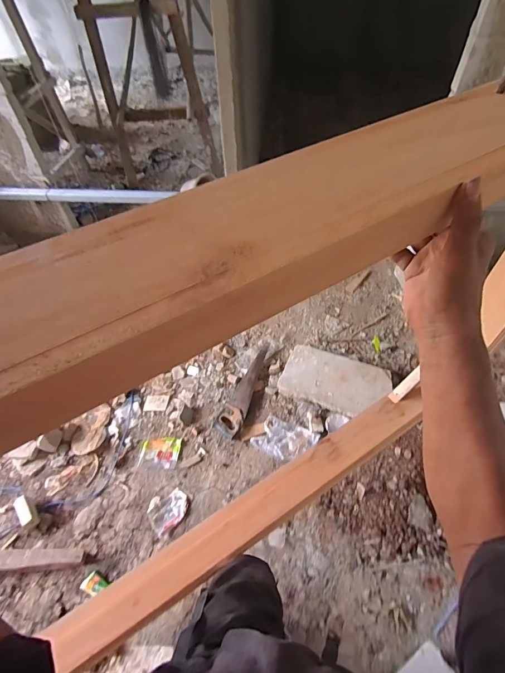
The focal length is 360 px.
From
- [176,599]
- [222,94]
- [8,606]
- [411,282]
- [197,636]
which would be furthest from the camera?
[222,94]

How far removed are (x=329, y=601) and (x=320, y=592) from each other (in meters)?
0.038

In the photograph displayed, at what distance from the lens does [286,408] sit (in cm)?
160.0

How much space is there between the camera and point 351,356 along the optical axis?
171.0cm

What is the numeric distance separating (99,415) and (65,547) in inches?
20.64

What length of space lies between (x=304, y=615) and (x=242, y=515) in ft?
1.767

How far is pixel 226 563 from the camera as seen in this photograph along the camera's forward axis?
838 mm

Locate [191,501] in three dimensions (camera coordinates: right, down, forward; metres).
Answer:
(-0.239, 0.646, 1.395)

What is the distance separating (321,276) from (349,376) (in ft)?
4.571

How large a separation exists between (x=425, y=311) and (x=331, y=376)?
1.306 m

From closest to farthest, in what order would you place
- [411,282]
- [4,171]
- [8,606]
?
[411,282] < [8,606] < [4,171]

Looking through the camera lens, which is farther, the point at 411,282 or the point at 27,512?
the point at 27,512

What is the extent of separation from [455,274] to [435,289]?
0.79 inches

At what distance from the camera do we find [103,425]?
62.98 inches

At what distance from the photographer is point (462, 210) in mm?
268

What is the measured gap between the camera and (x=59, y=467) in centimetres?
149.4

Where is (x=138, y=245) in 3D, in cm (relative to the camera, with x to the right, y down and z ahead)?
(-7.4, -5.9, 23.2)

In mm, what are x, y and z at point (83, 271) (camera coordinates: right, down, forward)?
(-103, -40, 217)

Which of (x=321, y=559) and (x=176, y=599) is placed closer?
(x=176, y=599)

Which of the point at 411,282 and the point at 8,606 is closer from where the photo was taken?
the point at 411,282

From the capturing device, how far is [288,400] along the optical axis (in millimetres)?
1615

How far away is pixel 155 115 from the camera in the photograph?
2174mm

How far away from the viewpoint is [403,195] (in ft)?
0.836
